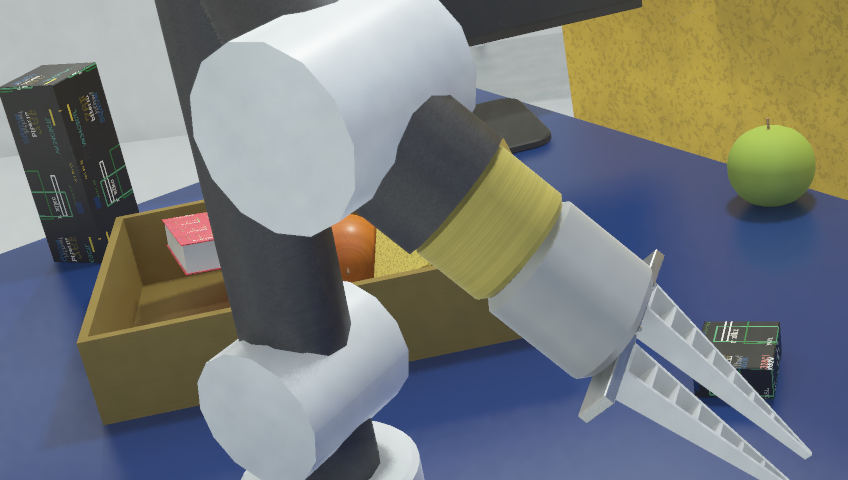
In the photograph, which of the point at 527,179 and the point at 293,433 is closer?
the point at 527,179

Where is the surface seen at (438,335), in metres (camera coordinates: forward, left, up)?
(1.002, -0.012, -0.076)

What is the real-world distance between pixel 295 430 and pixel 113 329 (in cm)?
37.5

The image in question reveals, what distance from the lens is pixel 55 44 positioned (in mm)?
4293

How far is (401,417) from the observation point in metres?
0.934

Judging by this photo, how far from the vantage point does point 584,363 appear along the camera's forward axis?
1.898 ft

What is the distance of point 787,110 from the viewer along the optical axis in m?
1.405

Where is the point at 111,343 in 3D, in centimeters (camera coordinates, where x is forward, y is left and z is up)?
(97.4, 24.1, -8.0)

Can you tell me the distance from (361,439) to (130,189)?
24.91 inches

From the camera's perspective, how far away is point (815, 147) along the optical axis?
1.389m

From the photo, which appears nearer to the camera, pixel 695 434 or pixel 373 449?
pixel 695 434

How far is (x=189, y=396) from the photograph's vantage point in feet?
3.279

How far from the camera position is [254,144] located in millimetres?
557

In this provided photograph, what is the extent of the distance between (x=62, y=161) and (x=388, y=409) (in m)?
0.507

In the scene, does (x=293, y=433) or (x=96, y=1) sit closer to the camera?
(x=293, y=433)

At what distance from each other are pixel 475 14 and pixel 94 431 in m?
0.655

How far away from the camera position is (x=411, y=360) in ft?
3.307
